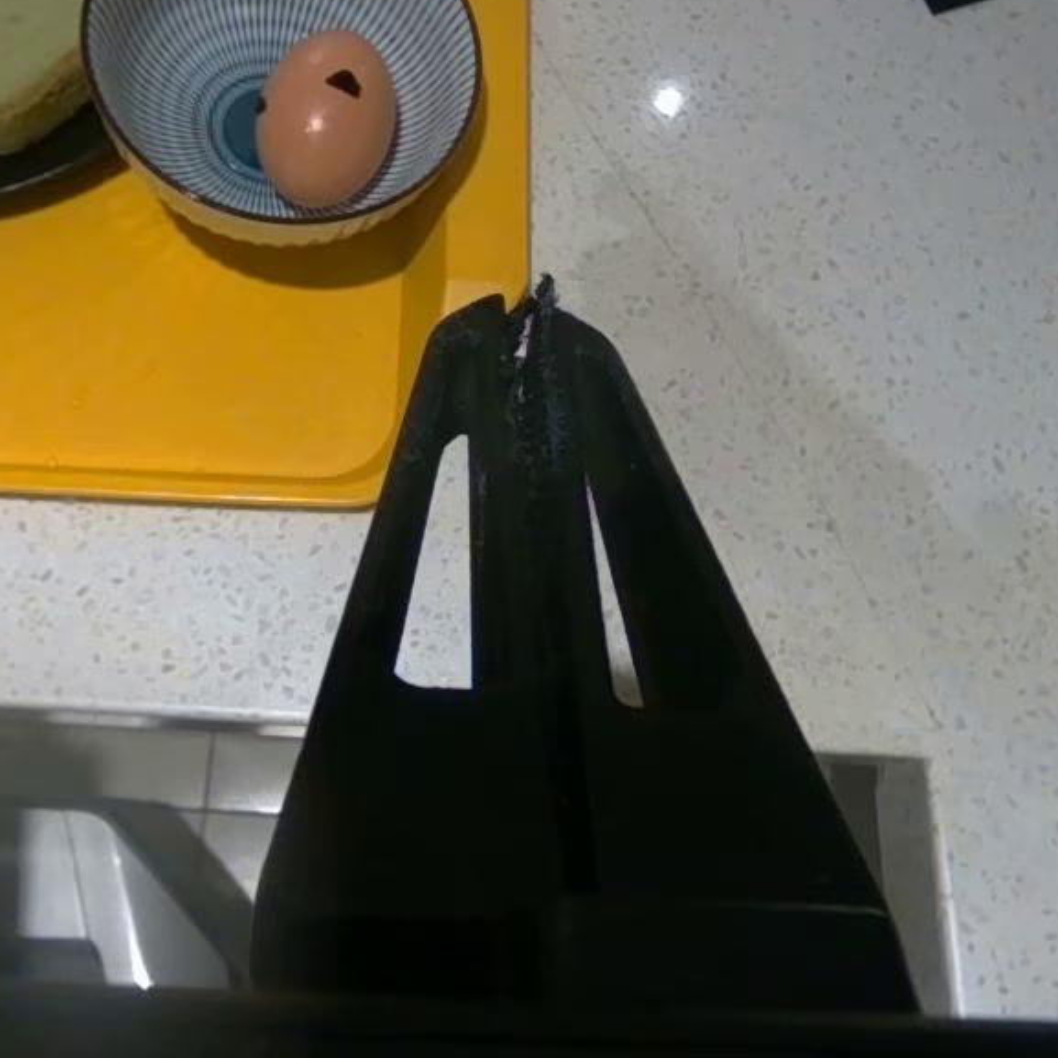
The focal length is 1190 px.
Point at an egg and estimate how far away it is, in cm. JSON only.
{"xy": [327, 107], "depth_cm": 33.8}
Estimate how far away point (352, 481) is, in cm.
36.0
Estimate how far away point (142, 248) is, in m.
0.393
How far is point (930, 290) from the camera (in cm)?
40.7
